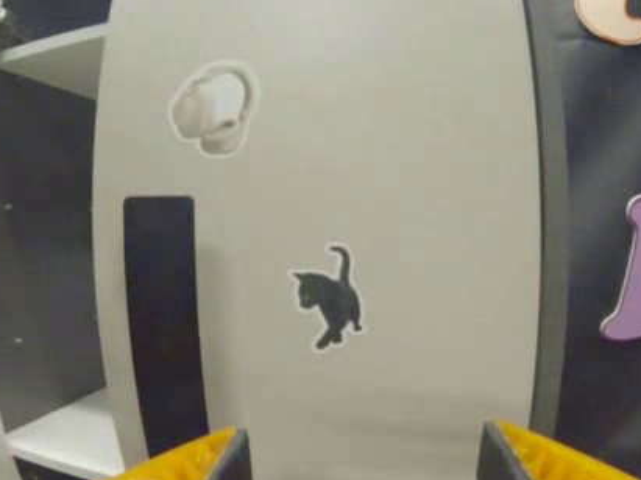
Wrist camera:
proximity winner the point at column 111, row 466 vs the point at column 177, row 21 = The point at column 177, row 21.
the point at column 482, row 232 depth from viewpoint = 30.3 cm.
est. distance the point at column 217, row 247 to the point at column 67, row 158 = 35.6 cm.
distance from camera to the point at column 548, row 338 = 31.2 cm.
the point at column 111, row 466 to the point at column 482, row 232 straight line = 41.5 cm.
